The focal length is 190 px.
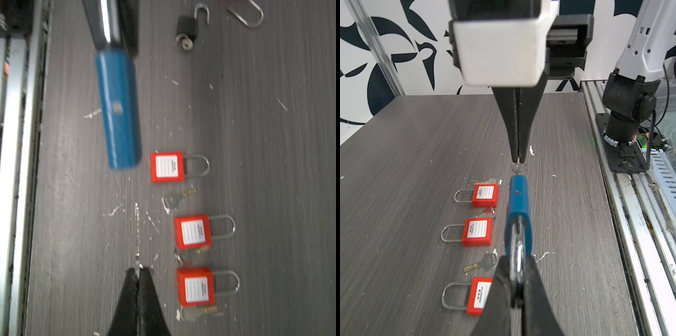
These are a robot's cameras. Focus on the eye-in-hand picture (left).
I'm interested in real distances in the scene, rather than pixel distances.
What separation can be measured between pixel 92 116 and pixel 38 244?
189mm

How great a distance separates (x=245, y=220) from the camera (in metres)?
0.30

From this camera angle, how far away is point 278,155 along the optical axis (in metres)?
0.32

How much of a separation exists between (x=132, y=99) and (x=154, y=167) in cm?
20.1

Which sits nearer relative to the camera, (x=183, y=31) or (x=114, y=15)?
(x=114, y=15)

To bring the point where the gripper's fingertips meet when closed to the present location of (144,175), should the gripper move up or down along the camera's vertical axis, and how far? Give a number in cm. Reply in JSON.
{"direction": "up", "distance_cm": 4.1}

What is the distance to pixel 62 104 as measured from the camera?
26.6 centimetres

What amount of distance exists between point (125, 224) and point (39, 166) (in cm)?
15.0

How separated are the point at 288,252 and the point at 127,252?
0.782 ft

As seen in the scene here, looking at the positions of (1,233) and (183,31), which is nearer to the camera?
(1,233)

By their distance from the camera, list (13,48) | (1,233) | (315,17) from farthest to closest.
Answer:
(315,17)
(13,48)
(1,233)

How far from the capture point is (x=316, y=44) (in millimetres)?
358

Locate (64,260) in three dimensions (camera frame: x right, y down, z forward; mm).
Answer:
(-146, 122, 245)

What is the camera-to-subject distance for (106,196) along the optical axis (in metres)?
0.27

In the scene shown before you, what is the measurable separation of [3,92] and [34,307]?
29.5 centimetres

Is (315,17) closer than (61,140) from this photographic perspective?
No

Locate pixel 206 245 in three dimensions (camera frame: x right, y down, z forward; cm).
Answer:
(4.9, 9.9, 26.7)

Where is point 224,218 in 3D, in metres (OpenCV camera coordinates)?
(0.081, 0.071, 0.296)

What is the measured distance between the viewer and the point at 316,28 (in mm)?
361

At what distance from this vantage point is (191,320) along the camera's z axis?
27.1 centimetres

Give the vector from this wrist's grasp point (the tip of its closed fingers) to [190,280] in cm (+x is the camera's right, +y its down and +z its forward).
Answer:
(4.3, 8.9, 16.4)

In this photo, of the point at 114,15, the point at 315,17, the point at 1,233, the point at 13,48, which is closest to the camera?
the point at 114,15

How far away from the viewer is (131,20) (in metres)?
0.07

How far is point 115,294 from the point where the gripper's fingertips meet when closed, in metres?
0.21

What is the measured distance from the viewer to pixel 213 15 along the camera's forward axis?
12.95 inches

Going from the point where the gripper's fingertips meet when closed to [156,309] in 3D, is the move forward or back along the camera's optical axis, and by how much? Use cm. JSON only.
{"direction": "back", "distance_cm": 2.4}

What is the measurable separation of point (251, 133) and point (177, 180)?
0.14 m
